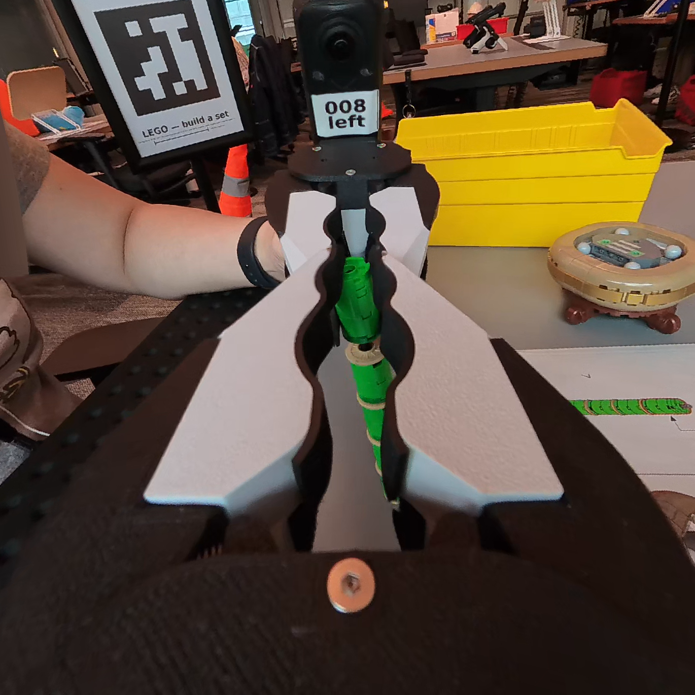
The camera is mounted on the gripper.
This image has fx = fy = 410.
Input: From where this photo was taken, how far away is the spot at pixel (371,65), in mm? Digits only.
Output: 204
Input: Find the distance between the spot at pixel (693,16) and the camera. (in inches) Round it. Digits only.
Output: 92
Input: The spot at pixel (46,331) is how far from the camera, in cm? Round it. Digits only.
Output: 187
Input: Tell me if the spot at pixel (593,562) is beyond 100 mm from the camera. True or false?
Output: False.
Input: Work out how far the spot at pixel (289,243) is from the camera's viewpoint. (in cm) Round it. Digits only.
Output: 18
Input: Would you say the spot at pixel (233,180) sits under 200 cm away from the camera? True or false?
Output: True.
